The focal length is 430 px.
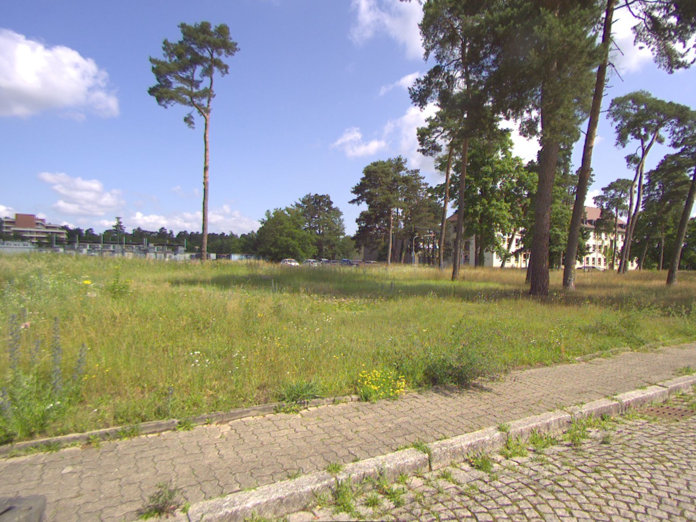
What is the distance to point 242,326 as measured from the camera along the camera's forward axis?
7.53 metres

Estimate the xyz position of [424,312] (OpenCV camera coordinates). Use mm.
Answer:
(1812, 1175, 10107)

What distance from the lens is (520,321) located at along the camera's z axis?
920cm

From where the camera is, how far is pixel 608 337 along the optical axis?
7866 millimetres

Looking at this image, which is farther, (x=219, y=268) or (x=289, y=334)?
(x=219, y=268)

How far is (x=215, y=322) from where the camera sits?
7840 millimetres

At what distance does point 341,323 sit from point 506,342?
358 centimetres

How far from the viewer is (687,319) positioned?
9.56 meters

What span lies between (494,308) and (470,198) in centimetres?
4171

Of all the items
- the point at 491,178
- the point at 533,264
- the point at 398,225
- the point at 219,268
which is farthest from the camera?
the point at 398,225

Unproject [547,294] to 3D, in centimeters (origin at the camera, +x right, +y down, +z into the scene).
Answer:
(700, 112, 1485)

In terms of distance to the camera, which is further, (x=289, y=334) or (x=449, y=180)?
(x=449, y=180)

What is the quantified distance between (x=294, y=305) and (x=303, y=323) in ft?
8.56

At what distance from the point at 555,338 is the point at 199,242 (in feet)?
120

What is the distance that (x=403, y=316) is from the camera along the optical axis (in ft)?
33.2

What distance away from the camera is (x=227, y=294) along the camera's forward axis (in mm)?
13454

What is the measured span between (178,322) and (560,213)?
59303 millimetres

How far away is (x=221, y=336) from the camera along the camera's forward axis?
23.7 feet

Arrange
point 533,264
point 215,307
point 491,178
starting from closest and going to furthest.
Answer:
point 215,307
point 533,264
point 491,178

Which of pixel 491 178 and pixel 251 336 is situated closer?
pixel 251 336

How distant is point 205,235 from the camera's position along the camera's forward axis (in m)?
39.7

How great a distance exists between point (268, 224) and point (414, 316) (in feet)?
214

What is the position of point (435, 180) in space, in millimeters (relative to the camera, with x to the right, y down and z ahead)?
(11273, -9989, 55206)
